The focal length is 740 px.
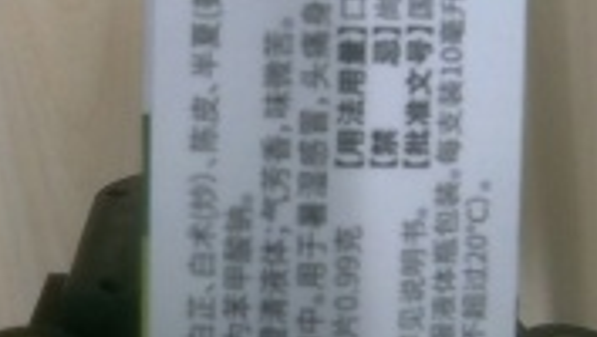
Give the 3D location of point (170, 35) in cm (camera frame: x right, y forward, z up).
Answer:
(-1.1, 6.1, 1.1)

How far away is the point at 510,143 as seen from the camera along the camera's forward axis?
0.067 meters

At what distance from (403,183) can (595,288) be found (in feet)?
0.540

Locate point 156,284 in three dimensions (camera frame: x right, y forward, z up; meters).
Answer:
(-0.012, 0.062, -0.010)

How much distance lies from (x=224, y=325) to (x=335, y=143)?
1.8 centimetres

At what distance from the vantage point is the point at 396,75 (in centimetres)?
6.4

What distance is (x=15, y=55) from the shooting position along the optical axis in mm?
183

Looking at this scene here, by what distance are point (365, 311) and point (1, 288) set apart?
14.6 cm

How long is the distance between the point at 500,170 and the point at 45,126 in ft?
0.473

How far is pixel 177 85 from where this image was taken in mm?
61

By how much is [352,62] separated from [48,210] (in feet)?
0.466

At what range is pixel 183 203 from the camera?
6.2 cm

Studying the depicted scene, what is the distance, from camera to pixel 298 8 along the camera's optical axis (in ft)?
0.202

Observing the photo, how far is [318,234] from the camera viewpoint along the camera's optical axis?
6.4 centimetres

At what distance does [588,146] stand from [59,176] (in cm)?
14.1

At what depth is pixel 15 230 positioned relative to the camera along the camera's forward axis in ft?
0.602

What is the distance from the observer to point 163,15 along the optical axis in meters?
0.061

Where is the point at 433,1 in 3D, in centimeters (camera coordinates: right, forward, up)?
(1.1, 6.4, 1.4)
